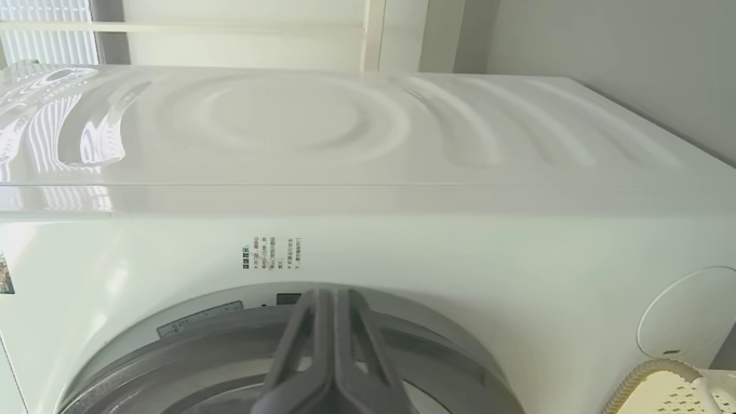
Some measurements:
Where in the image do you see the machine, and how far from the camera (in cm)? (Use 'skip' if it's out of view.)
(385,241), 42.7 centimetres
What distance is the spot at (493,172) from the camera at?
Depth: 50.8 centimetres.
